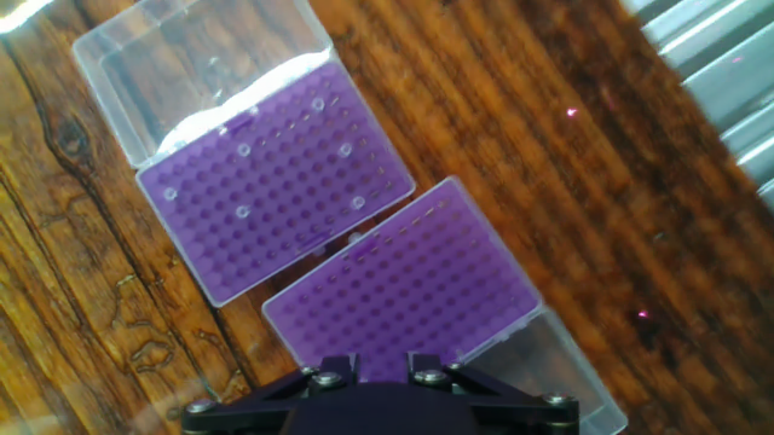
Measured across, the purple rack located at (267, 187) comes to 8.0 cm.
From one end to the other, the purple rack located at (267, 187) is roughly 12.3 cm.
Between the lid located at (186, 59) and the purple rack located at (267, 187), the more distant from the lens is the lid.
